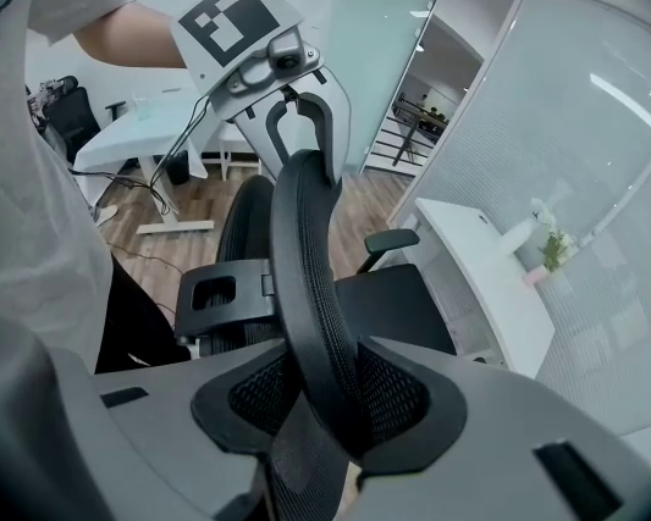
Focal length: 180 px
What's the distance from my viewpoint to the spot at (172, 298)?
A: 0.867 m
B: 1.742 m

A

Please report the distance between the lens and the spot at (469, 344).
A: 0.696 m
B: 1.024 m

B

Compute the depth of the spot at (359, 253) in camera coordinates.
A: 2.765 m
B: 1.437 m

B

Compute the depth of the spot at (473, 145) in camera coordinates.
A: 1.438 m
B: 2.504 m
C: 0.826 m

C

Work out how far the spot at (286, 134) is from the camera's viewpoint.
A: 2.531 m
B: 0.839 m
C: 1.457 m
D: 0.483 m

C

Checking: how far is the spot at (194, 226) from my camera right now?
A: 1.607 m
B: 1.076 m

B

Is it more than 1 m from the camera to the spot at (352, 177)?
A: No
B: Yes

B

